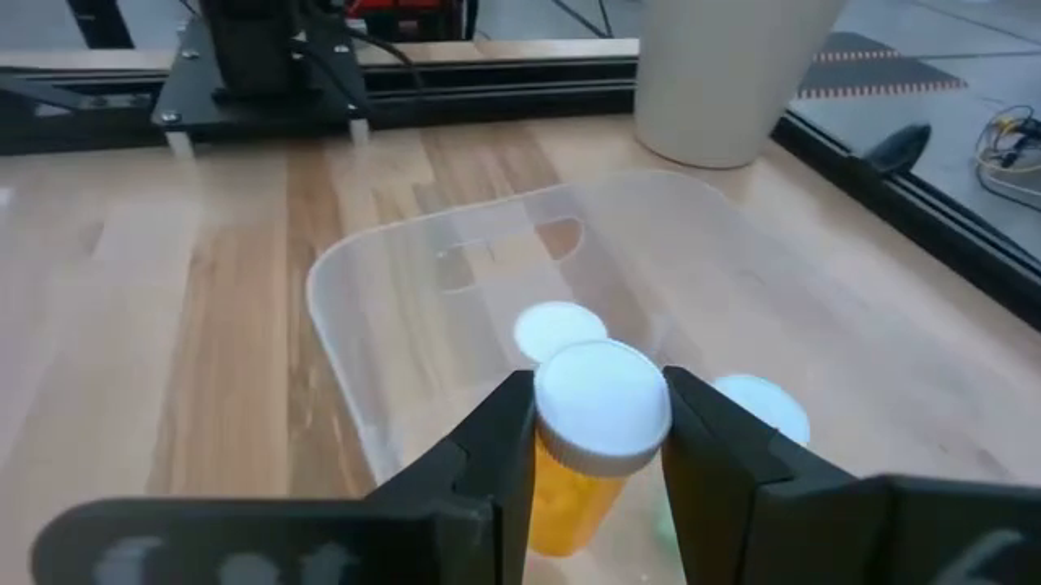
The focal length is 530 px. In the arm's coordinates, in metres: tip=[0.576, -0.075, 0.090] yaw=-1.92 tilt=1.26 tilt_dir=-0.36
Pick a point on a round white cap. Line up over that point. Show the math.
Round white cap: pixel (597, 426)
Going straight down, the gripper lands at: (573, 385)
Offset right in the image ≈ 0.003 m
Offset up in the image ≈ -0.016 m
Image right, in the arm's axes = (cos(yaw), sin(yaw)) = (cos(-1.92), sin(-1.92)) = (-0.342, -0.940)
Image up, in the arm's axes = (-sin(yaw), cos(yaw)) = (0.940, -0.342)
Move = offset right × image right + offset up × image up = 0.003 × (-0.342, -0.940) + (-0.016) × (0.940, -0.342) = (-0.016, 0.003) m
New position = tip + move = (0.576, -0.075) + (-0.016, 0.003) = (0.560, -0.072) m
Length of the move = √((-0.016)² + 0.003²) = 0.016 m
Lined up before the move (within 0.02 m)? 0.016 < 0.02, so yes
